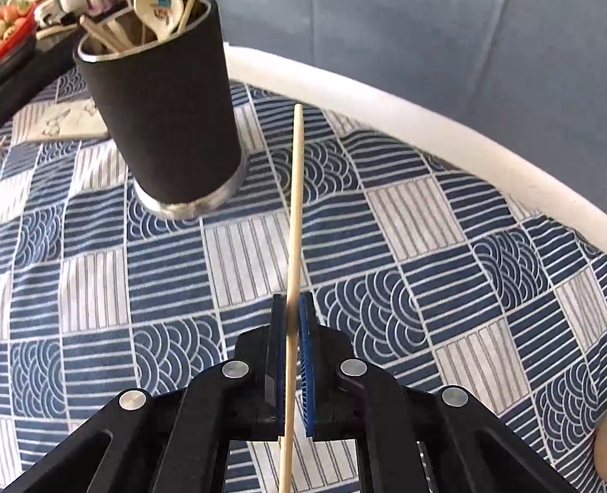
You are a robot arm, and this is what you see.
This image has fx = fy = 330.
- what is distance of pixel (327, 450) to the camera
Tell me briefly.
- In this image, the depth of pixel (327, 450) is roughly 0.19 m.
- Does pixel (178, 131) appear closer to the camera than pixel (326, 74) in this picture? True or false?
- true
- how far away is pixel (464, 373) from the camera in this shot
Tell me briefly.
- In this image, the depth of pixel (464, 373) is roughly 0.22 m.
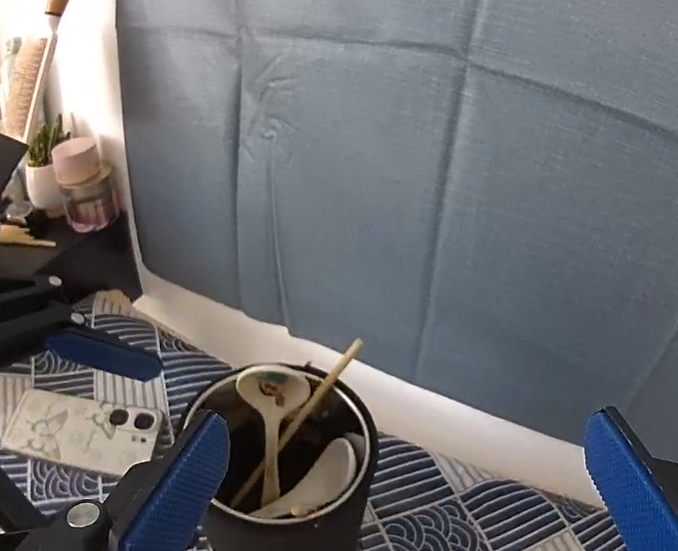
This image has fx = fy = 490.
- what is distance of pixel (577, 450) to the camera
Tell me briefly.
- In this image, the depth of pixel (577, 450) is roughly 0.40 m.
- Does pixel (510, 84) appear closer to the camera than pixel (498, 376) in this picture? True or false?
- true
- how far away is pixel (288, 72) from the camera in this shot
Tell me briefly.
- In this image, the depth of pixel (288, 72) is roughly 0.36 m.
